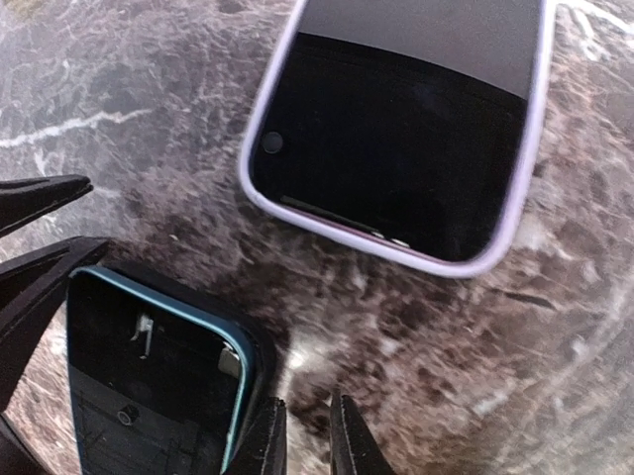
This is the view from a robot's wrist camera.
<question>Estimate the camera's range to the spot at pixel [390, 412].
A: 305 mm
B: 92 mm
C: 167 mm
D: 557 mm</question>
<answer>B</answer>
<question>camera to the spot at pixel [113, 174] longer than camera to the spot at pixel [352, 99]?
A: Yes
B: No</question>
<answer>A</answer>
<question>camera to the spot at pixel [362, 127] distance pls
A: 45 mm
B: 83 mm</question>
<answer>B</answer>
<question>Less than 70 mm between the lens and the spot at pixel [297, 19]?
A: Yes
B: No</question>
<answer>B</answer>
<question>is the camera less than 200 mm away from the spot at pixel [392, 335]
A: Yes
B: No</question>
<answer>A</answer>
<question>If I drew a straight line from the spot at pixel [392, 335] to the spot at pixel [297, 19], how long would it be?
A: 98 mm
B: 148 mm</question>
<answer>A</answer>
